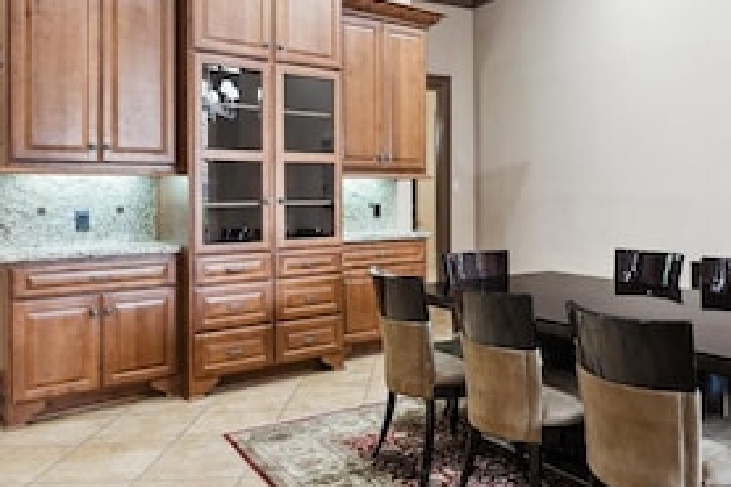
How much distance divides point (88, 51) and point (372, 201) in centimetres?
249

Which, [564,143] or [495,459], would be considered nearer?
[495,459]

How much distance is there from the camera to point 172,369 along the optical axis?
4.41 m

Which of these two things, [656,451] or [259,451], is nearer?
[656,451]

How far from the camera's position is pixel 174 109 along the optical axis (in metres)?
4.42

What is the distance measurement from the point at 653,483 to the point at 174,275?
125 inches

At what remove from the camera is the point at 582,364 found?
2.14 metres

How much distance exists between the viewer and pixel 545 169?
6.37 meters

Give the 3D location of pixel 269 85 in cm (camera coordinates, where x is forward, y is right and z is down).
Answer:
(458, -58, -102)

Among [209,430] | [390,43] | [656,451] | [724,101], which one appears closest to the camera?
[656,451]

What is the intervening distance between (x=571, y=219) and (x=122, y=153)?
3742mm

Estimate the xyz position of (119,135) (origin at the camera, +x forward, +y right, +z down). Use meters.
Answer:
(4.25, -1.38, -0.63)

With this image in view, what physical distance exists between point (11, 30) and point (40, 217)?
109cm

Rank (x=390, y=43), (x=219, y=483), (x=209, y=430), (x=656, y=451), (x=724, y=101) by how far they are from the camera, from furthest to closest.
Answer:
(x=390, y=43) > (x=724, y=101) > (x=209, y=430) > (x=219, y=483) > (x=656, y=451)

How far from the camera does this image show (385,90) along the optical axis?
5.41 m

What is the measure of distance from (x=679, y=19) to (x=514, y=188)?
2371mm

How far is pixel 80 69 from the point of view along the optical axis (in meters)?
4.14

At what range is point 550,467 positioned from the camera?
9.56ft

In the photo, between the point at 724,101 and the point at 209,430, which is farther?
the point at 724,101

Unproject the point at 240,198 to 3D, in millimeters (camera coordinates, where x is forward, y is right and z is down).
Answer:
(4595, -757, -294)

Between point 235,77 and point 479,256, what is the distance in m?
1.95

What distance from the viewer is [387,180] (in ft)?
19.2

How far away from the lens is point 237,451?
3523 millimetres
